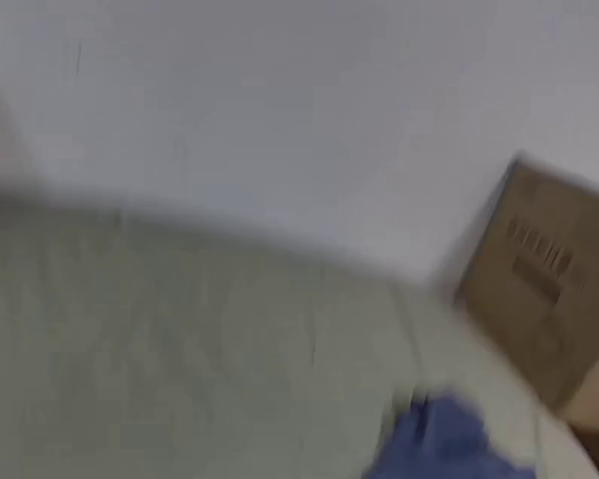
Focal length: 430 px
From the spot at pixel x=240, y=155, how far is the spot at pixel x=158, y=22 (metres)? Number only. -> 0.413
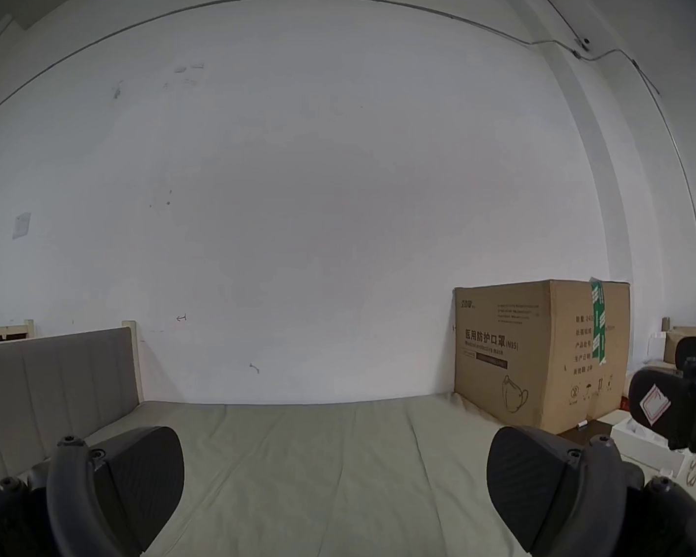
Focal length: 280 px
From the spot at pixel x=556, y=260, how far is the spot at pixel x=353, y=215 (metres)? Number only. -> 1.243
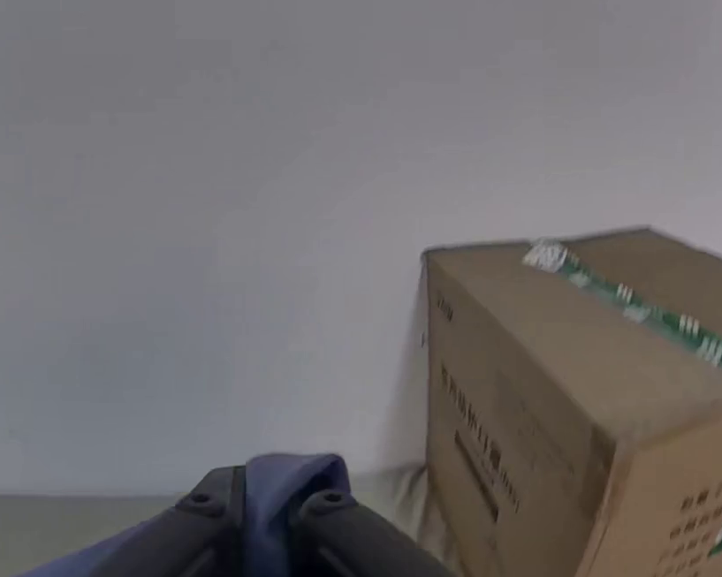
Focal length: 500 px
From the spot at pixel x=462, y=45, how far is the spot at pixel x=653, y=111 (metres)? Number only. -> 0.474
